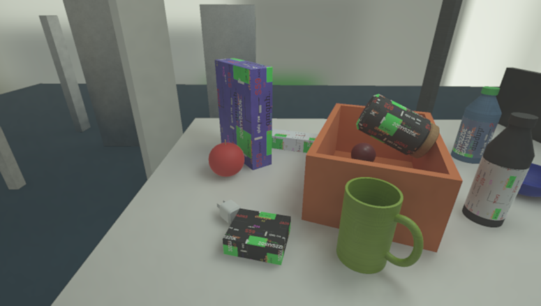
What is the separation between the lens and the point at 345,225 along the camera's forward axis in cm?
35.4

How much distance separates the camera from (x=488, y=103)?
23.34 inches

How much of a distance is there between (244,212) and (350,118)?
36.3 centimetres

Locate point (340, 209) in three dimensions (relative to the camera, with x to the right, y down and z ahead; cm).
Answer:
(10.8, 8.7, 42.2)

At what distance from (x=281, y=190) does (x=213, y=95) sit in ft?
6.994

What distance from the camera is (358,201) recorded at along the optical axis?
32.4 centimetres

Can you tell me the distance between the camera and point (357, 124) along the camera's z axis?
0.495m

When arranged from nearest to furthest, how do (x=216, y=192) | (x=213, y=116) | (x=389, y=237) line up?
(x=389, y=237) → (x=216, y=192) → (x=213, y=116)

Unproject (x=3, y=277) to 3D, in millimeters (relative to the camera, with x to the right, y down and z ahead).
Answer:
(-1245, 581, 1283)

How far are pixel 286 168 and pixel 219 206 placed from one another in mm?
210

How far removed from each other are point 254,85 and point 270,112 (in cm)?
7.1

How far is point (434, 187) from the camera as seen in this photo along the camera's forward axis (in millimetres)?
358

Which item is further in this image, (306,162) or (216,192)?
(216,192)

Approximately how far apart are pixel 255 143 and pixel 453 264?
38.9cm

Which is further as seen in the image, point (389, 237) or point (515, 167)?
point (515, 167)

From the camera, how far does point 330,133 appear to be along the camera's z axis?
54.6 cm

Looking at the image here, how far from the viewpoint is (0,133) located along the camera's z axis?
181.0cm

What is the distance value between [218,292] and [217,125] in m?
0.591

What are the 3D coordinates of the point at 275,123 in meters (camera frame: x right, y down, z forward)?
(0.017, -0.095, 0.883)

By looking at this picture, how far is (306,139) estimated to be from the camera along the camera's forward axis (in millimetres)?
673

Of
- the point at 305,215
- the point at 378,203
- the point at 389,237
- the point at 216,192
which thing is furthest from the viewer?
the point at 216,192

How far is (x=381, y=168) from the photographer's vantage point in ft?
1.224

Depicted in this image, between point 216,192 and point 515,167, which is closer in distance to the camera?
point 515,167
